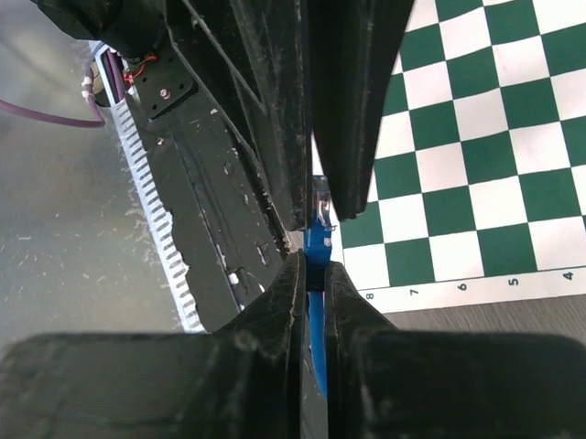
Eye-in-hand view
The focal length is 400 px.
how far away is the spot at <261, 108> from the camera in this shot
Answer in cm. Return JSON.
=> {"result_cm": 11.4}
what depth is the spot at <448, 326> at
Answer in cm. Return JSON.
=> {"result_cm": 29.8}
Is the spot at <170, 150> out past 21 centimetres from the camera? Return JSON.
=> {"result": true}
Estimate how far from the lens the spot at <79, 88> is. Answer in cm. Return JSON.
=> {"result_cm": 52.9}
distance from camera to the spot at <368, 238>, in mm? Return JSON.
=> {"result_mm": 336}
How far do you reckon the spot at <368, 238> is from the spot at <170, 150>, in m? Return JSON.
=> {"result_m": 0.243}
